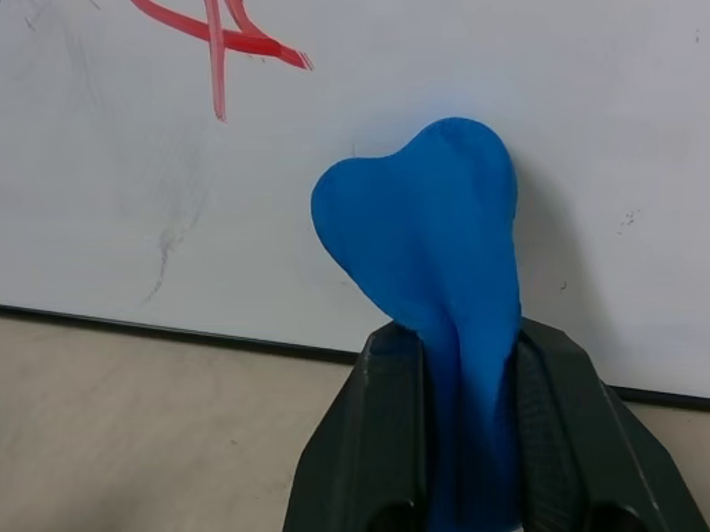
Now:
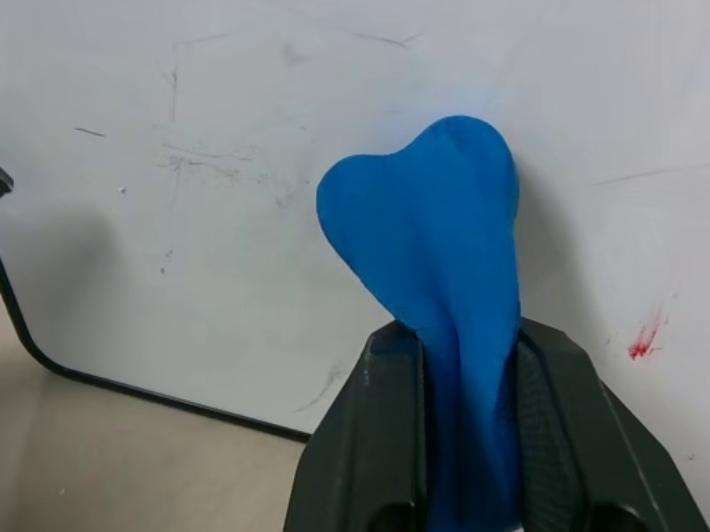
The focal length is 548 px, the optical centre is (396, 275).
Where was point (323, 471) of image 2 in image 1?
on the gripper
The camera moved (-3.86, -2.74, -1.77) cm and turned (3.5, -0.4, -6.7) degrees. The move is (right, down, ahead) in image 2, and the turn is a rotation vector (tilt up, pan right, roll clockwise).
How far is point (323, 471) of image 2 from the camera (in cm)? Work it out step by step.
Match in image 1: it moves with the camera, so can't triangulate
Estimated depth ≈ 6.4 cm
